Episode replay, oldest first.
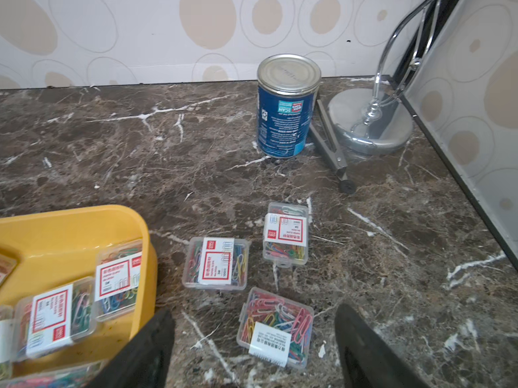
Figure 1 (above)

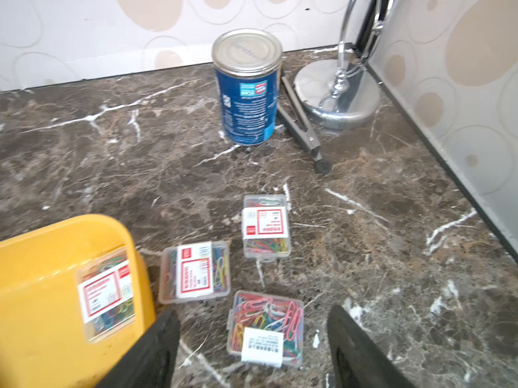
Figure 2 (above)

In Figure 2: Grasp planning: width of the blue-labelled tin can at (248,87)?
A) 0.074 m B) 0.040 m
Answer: A)
